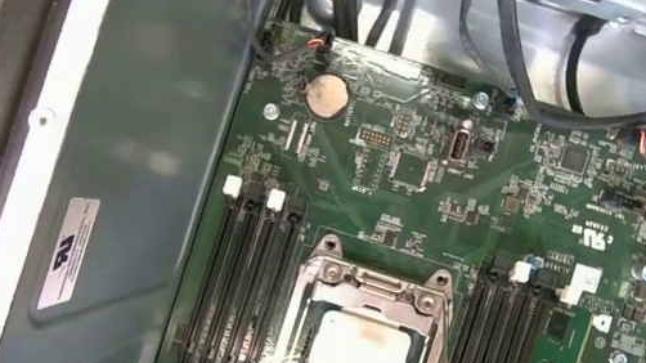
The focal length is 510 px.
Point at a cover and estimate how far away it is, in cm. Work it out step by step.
Pixel: (375, 283)
Edge pixels: (279, 336), (447, 344)
Size in pixels = √((447 − 279)² + (344 − 336)²) = 168 px
True size ≈ 8.0 cm
Depth = focal length × true size ÷ size in pixels = 510 × 8.0 ÷ 168 = 24.3 cm
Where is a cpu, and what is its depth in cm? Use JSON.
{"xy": [357, 354], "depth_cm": 23.5}
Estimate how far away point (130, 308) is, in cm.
19.5
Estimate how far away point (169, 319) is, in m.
0.248
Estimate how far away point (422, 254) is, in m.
0.244
